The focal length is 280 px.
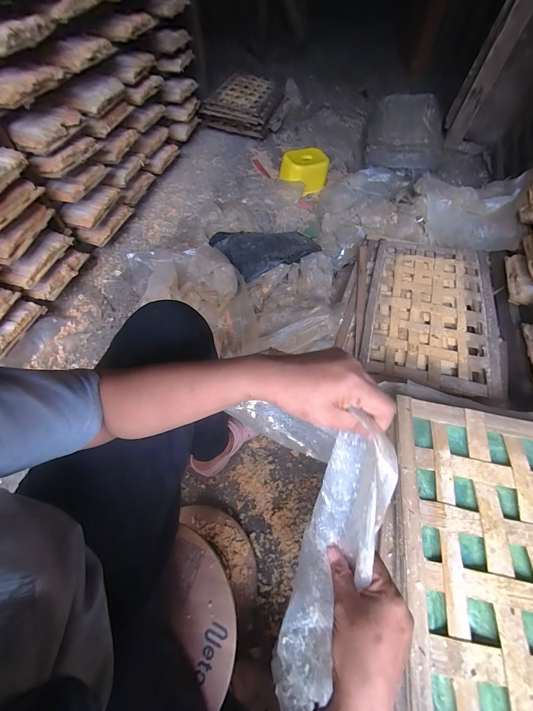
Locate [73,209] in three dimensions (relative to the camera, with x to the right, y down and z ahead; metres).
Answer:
(-0.647, -0.488, 0.937)

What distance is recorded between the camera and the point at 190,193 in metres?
1.35

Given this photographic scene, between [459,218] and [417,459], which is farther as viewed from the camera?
[459,218]

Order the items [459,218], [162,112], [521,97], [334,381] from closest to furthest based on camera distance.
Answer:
[334,381] → [459,218] → [162,112] → [521,97]

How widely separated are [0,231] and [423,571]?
1.16 metres

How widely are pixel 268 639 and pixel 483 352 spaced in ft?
2.72

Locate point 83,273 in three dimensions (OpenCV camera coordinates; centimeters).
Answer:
(-69.6, -31.3, 106.2)

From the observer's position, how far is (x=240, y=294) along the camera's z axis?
926 millimetres

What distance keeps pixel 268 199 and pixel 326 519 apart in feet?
4.55

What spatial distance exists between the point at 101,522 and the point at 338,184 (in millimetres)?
1497

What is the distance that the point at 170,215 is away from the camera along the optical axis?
1.25 m

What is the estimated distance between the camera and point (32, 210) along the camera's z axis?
0.80 meters

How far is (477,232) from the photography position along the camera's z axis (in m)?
1.01

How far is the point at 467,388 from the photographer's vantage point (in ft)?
2.19

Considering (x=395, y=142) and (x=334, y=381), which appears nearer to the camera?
(x=334, y=381)

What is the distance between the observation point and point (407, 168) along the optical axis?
4.645ft

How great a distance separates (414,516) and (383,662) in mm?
241

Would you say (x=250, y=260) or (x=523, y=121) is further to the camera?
(x=523, y=121)

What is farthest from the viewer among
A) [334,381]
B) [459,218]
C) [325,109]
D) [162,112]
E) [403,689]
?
[325,109]

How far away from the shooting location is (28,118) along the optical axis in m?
0.76

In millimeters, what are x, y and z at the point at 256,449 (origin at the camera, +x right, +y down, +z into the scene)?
(-27, 260, 777)

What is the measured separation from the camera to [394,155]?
1.41 metres

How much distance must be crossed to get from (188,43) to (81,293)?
129.7cm
